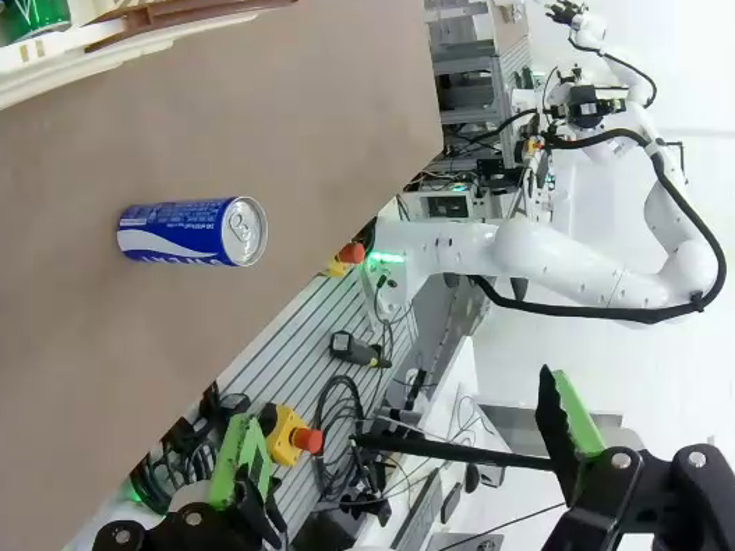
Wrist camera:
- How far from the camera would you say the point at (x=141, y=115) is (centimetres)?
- 41 centimetres.
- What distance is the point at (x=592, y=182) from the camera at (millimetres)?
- 3578 millimetres.
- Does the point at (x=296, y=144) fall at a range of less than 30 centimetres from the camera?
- No.
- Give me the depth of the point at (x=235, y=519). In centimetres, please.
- 10 centimetres.
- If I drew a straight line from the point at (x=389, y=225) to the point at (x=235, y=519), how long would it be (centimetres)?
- 99 centimetres.
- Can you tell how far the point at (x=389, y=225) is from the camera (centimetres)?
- 108 centimetres.
